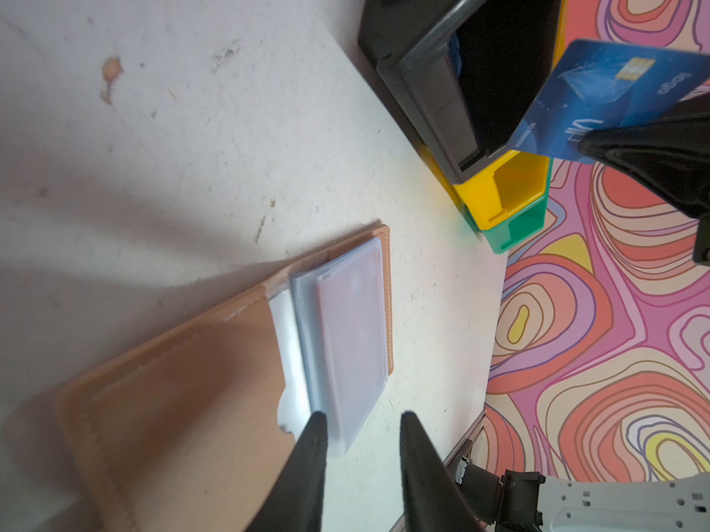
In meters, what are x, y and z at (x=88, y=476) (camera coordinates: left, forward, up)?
(0.062, 0.072, -0.046)

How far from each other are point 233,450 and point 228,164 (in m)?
0.091

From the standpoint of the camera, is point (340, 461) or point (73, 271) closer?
point (73, 271)

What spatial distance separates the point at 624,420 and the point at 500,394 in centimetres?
23.7

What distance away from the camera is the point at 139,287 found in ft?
0.274

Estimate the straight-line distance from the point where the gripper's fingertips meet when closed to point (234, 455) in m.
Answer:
0.047

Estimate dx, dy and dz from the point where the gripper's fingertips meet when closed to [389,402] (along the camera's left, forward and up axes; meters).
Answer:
(-0.026, 0.146, -0.053)

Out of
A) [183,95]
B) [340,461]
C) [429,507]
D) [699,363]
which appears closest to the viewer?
[429,507]

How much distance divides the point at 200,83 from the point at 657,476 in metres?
0.913

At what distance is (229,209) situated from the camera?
0.332 feet

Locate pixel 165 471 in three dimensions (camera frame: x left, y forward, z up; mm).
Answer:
(54, 87, -54)

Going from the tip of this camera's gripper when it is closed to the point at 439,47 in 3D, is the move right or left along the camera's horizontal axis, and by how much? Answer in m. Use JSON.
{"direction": "right", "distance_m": 0.033}

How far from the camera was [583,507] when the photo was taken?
0.338 meters

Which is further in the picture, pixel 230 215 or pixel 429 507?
pixel 230 215

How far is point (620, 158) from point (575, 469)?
754 millimetres

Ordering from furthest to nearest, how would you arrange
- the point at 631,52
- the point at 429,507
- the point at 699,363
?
the point at 699,363
the point at 631,52
the point at 429,507

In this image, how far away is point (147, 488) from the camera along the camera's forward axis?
8.3 cm

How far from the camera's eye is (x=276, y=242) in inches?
4.74

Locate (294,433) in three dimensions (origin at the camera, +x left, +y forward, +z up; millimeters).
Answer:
(27, 135, -70)

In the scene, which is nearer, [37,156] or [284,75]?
[37,156]

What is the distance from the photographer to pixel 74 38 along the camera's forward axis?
66 mm

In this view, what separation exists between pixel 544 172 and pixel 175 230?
323mm

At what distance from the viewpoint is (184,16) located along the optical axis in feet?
0.268

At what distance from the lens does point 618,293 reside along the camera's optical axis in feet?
2.122

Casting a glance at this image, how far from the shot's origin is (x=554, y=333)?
0.699m

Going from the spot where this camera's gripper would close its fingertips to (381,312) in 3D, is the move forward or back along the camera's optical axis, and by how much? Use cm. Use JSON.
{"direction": "forward", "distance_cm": 8.5}

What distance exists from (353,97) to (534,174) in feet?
0.762
